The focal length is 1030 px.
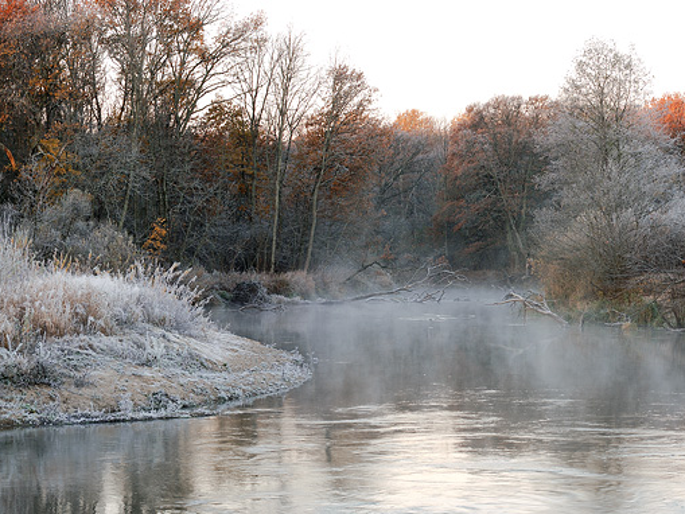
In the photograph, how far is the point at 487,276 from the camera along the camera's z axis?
57.3 metres

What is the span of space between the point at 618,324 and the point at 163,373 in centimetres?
1893

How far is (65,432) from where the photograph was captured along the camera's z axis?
10228 mm

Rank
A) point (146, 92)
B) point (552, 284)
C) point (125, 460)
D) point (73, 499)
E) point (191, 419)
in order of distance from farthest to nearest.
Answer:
point (146, 92)
point (552, 284)
point (191, 419)
point (125, 460)
point (73, 499)

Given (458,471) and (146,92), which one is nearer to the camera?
(458,471)

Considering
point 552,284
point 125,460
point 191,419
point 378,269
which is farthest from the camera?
point 378,269

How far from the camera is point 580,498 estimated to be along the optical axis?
734 cm

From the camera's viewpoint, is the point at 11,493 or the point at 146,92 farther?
the point at 146,92

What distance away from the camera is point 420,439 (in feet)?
33.1

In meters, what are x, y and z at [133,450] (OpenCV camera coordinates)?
(-1.90, 1.76, 9.28)

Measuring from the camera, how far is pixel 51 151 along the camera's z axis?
36422mm

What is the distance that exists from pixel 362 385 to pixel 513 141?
4204cm

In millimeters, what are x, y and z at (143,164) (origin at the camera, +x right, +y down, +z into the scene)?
(-7745, -3588, 39693)

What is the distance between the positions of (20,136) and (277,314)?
1328cm

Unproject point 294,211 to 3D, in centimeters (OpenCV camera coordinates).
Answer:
(-221, -204, 4671)

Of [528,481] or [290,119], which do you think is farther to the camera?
[290,119]

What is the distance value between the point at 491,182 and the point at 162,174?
22.6m

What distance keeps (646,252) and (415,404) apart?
53.8ft

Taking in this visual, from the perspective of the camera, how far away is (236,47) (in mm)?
41359

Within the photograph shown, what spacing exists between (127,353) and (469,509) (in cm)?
762

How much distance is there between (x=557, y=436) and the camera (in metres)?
10.4

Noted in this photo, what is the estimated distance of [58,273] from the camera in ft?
51.8

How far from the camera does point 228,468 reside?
27.5 feet
